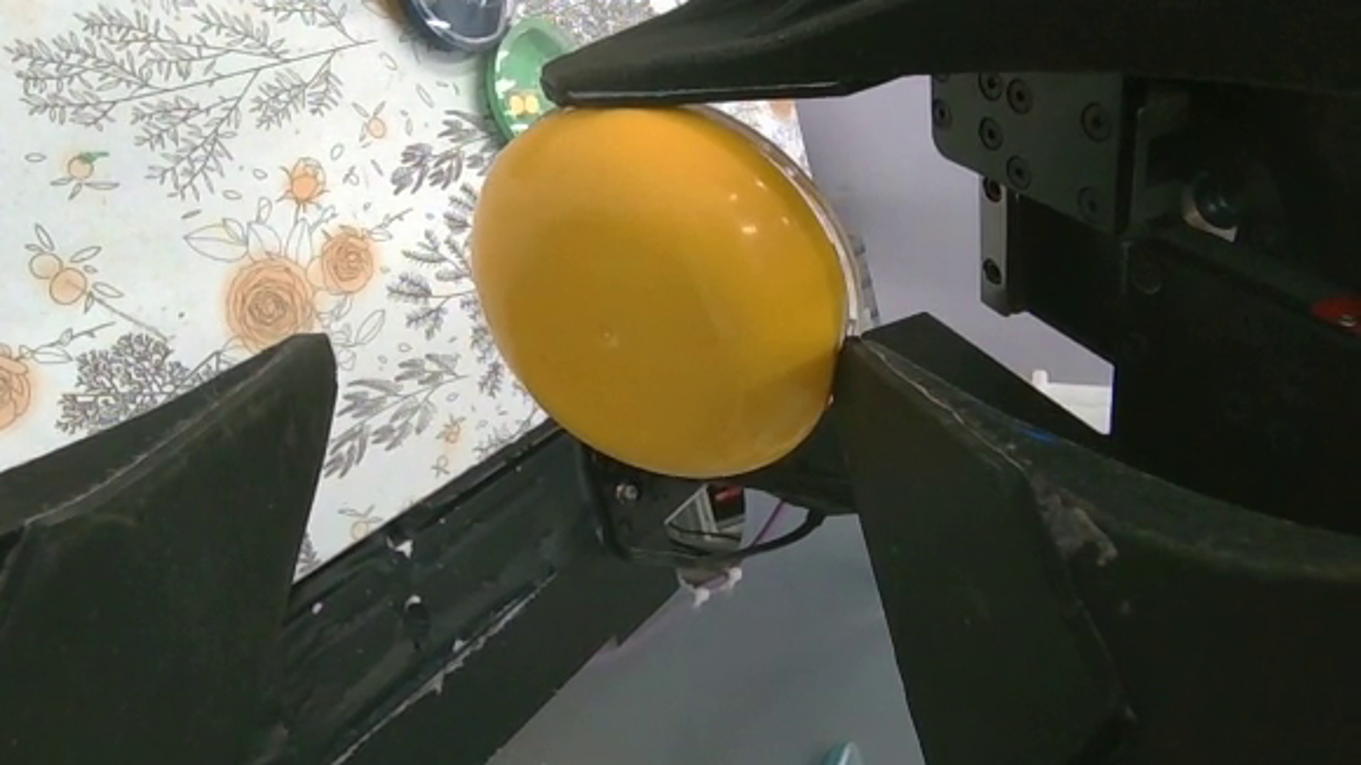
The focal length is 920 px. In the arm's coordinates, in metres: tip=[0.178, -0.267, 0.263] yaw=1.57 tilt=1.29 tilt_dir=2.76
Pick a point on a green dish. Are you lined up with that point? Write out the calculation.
Green dish: at (519, 102)
Where the gripper would land if lowered vertically: (9, 407)
Offset right in the image ≈ 0.213 m
Offset up in the image ≈ 0.166 m
Image right, in the arm's axes = (cos(yaw), sin(yaw)) = (cos(1.57), sin(1.57)) = (0.001, 1.000)
Image up, in the arm's axes = (-sin(yaw), cos(yaw)) = (-1.000, 0.001)
Move = offset right · image right + offset up · image up = 0.213 · (0.001, 1.000) + 0.166 · (-1.000, 0.001) = (-0.166, 0.213) m
New position = tip + move = (0.178, -0.267) + (-0.166, 0.213) = (0.012, -0.054) m
Distance to move = √((-0.166)² + 0.213²) = 0.270 m
Lined up (within 0.02 m)? 0.270 ≥ 0.02, so no
